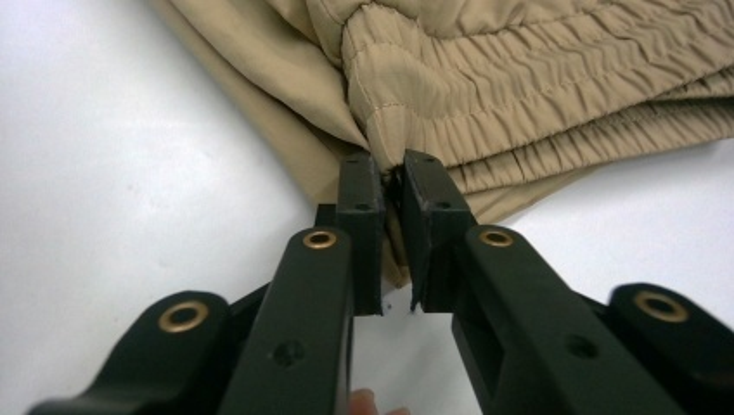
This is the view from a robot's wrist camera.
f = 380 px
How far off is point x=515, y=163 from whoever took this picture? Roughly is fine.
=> approx. 5 inches
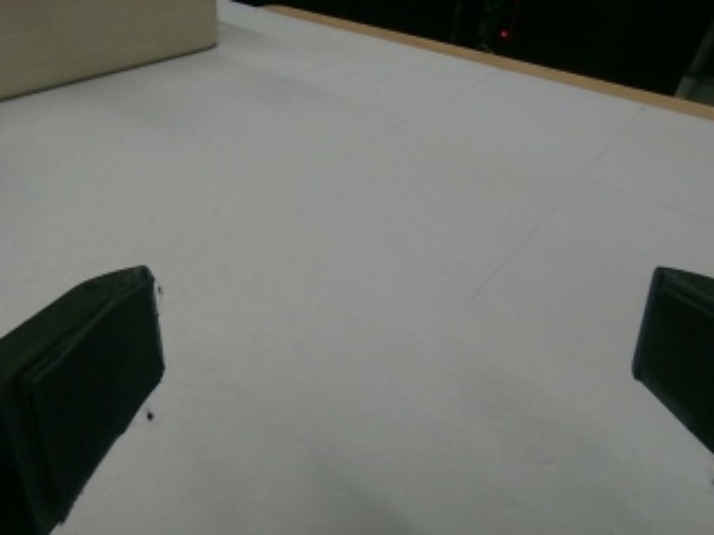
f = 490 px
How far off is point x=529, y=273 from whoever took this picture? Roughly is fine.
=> approx. 8 inches
